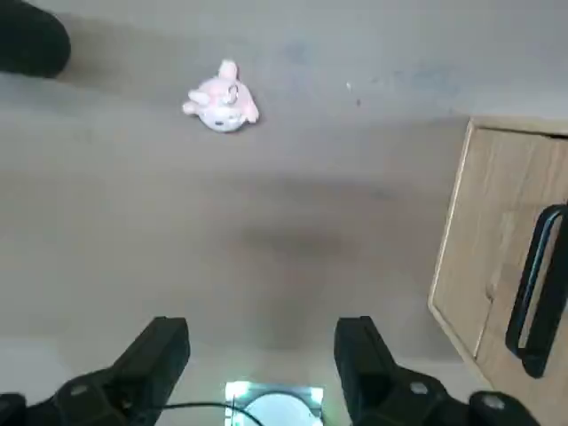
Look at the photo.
Question: What's the 3D distance the wooden box at pixel (x=497, y=240) to the pink doll at pixel (x=223, y=106)?
Answer: about 0.400 metres

Question: Work out how far the wooden box at pixel (x=497, y=240) is from the camera's viewpoint.
Answer: about 0.440 metres

Question: Let me know how far beyond the pink doll at pixel (x=223, y=106) the spot at pixel (x=216, y=363) sits along the viewing direction.
Answer: about 0.214 metres

Question: Which is farther away in this picture, the spot at pixel (x=343, y=231) or the black handle at pixel (x=532, y=284)?
Answer: the spot at pixel (x=343, y=231)

Question: From this vantage point, how far off is the spot at pixel (x=451, y=177)?
Answer: about 0.560 metres

Question: When you look at this photo, can you tell me which of the two, the spot at pixel (x=403, y=196) or the spot at pixel (x=537, y=237), is positioned farther away from the camera that took it?
Answer: the spot at pixel (x=403, y=196)

Question: How far away from the viewer does the spot at pixel (x=505, y=20) sit?
Answer: about 0.493 metres

Question: how far is the spot at pixel (x=403, y=196) from the black handle at pixel (x=532, y=284) in real life
Answer: about 0.261 metres

